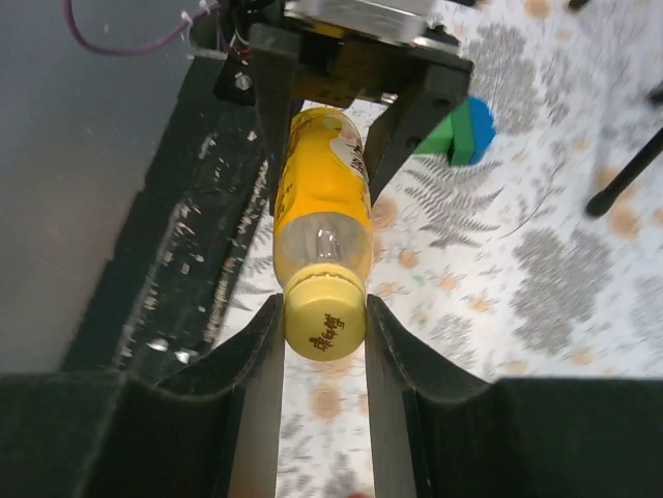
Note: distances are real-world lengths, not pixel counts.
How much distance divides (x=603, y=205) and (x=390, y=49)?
309 millimetres

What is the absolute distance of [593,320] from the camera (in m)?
0.365

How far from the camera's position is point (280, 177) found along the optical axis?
23.9 cm

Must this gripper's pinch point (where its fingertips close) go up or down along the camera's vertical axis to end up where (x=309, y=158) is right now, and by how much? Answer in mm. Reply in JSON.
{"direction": "up", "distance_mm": 68}

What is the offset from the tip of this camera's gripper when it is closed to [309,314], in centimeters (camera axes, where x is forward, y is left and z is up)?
(-2.6, 0.5, 0.1)

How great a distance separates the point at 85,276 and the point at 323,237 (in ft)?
1.166

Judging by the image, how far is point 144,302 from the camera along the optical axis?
0.404m

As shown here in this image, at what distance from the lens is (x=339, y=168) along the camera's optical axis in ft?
0.660

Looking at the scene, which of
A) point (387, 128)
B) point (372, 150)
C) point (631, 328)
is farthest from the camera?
point (631, 328)

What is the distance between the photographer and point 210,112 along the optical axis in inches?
18.46

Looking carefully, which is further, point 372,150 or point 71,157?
point 71,157

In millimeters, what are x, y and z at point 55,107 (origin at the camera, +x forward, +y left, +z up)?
(491, 337, 178)

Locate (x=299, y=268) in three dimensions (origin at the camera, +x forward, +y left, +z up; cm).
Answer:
(15.7, 1.2, -0.6)

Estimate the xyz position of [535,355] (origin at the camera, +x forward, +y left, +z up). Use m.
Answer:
(0.359, -0.181, -0.090)

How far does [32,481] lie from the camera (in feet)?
0.096

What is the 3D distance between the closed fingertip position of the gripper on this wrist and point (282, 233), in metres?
0.043

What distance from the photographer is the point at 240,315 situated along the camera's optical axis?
1.277ft

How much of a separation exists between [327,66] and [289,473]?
0.647 feet

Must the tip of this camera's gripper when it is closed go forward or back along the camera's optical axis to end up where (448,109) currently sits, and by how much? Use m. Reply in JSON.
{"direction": "forward", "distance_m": 0.043}

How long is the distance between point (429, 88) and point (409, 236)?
0.232m

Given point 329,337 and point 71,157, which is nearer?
point 329,337

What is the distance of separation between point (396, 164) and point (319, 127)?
51mm

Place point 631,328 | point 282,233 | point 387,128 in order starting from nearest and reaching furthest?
point 282,233
point 387,128
point 631,328

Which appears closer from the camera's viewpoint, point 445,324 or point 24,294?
point 445,324

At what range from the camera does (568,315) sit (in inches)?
14.49

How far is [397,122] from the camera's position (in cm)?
20.9

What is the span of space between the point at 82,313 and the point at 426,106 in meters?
0.385
